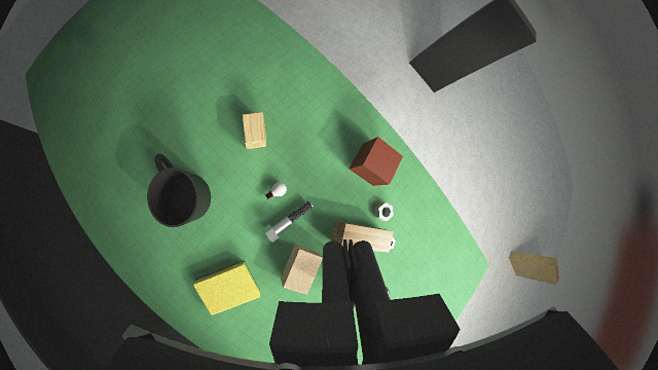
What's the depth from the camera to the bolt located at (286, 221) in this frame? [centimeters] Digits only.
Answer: 37
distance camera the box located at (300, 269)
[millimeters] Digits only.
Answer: 348
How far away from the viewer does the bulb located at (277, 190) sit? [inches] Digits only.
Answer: 14
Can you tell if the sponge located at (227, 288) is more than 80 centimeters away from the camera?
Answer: no
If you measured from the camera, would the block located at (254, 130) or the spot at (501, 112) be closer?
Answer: block located at (254, 130)
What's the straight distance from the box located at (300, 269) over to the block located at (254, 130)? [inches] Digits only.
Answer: 9
